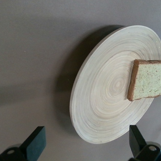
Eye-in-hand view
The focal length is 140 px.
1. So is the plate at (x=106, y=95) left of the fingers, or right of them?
right
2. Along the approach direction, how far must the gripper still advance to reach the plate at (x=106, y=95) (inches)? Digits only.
7.2
